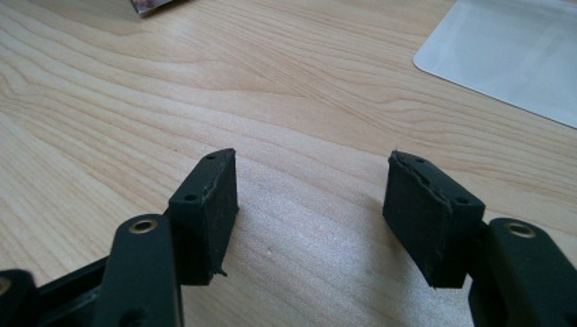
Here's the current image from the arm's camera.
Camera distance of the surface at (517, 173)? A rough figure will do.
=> 12cm.
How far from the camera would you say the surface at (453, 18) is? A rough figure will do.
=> 19cm.
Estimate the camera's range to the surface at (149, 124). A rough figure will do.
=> 13cm.
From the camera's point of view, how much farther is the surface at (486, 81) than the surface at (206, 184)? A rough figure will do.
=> 8cm.
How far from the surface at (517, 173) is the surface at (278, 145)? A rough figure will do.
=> 10cm.
